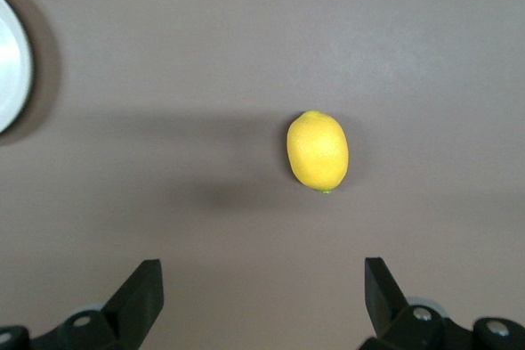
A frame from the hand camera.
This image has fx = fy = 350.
Query: How far in front of the tool tip does the lemon sit along the tool axis, ignoring sideways offset?
Result: Something like 18.6 centimeters.
